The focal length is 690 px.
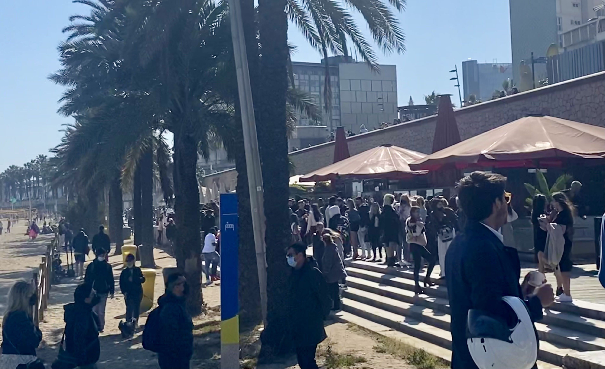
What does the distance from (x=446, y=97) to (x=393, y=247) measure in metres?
6.45

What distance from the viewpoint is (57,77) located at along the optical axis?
30312 millimetres

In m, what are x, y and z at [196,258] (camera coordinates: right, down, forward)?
(-2.39, 1.66, 15.50)

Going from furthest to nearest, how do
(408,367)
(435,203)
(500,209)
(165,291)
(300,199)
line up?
(300,199) > (435,203) > (408,367) > (165,291) > (500,209)

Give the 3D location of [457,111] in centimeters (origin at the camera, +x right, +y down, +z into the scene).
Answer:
(537, -254, 2384)

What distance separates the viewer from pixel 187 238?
15523 millimetres

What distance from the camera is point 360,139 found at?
33.1 meters

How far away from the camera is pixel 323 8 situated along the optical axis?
14023 mm

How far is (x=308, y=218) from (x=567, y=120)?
6946 millimetres

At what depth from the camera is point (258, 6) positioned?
11.0 m

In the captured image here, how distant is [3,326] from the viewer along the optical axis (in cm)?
669

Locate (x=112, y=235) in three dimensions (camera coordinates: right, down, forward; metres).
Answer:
(-11.13, 2.98, 40.16)

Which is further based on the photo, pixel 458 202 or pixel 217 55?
pixel 217 55

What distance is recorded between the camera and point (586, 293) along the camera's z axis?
1036 cm

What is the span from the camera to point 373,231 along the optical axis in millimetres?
16344

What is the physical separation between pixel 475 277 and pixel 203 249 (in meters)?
17.3

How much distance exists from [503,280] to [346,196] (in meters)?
26.9

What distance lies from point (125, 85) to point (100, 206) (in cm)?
3212

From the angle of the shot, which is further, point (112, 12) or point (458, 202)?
point (112, 12)

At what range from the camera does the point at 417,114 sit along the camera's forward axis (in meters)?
45.6

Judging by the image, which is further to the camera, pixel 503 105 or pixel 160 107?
pixel 503 105

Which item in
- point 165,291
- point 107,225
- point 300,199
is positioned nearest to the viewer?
point 165,291

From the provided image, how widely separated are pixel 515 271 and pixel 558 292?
6826 millimetres
